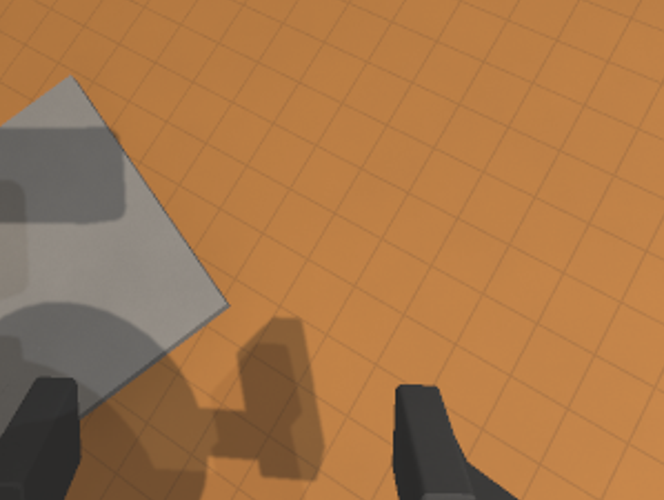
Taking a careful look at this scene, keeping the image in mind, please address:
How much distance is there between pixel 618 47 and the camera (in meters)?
0.233

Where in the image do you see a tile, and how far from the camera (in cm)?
(25, 276), 23.4 cm

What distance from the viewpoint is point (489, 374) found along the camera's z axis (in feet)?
0.717

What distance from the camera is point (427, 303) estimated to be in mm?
224

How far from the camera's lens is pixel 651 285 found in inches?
8.60

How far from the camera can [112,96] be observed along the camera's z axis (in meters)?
0.250

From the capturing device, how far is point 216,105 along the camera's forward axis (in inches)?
9.63
